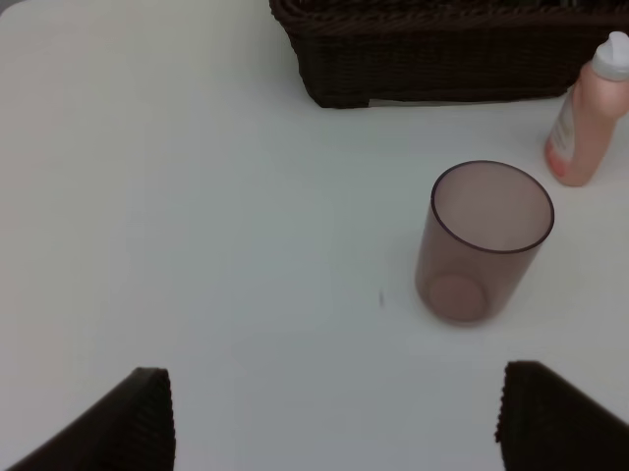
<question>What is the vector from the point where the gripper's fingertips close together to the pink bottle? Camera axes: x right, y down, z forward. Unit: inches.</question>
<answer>(7.5, -5.0, 11.7)</answer>
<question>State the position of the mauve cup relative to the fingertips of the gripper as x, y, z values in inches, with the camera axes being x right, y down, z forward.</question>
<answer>(4.1, -1.7, 10.0)</answer>
